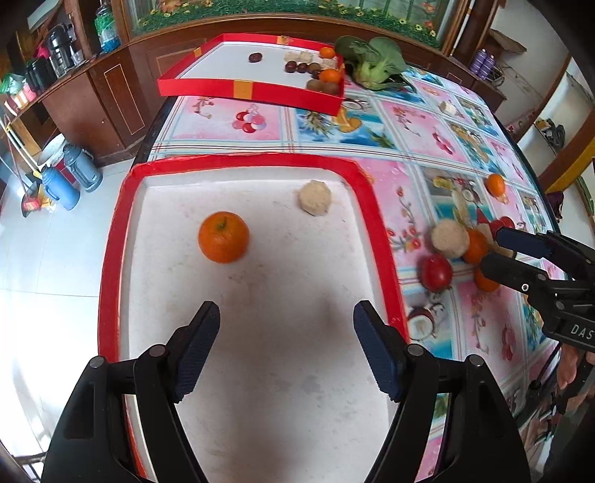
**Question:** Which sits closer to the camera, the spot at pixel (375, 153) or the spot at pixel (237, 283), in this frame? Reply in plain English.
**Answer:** It looks like the spot at pixel (237, 283) is nearer.

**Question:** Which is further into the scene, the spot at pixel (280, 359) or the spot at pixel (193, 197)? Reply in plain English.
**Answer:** It would be the spot at pixel (193, 197).

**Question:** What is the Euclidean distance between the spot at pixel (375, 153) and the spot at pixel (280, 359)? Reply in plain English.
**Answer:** 23.4 cm

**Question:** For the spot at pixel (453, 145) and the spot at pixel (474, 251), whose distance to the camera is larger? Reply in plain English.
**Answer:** The spot at pixel (453, 145) is the more distant one.

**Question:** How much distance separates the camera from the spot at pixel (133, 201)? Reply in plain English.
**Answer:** 16.3 cm.

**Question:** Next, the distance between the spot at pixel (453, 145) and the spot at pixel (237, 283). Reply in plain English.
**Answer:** Roughly 38.0 cm in a straight line.

